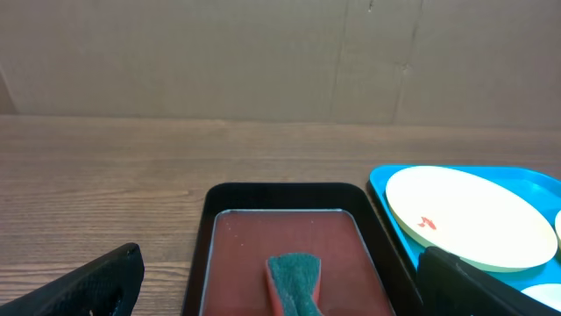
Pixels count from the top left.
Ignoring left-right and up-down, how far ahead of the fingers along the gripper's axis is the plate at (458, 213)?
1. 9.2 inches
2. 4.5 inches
1. 9.2 inches

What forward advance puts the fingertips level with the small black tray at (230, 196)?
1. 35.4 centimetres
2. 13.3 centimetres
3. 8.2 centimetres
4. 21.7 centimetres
4. 21.7 centimetres

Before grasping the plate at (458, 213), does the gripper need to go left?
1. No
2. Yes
1. No

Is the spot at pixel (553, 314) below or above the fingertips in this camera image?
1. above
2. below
2. below

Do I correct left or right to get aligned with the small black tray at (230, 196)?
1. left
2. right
1. left

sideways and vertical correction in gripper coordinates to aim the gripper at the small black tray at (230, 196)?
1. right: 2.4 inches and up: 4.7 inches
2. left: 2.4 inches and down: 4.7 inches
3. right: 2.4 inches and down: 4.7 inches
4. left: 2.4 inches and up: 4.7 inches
2. left: 2.4 inches and down: 4.7 inches

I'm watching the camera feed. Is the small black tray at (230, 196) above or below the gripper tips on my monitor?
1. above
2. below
1. above

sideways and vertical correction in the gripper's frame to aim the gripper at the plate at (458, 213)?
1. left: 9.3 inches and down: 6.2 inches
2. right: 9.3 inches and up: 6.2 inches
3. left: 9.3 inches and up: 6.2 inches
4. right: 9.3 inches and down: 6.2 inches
4. right: 9.3 inches and down: 6.2 inches

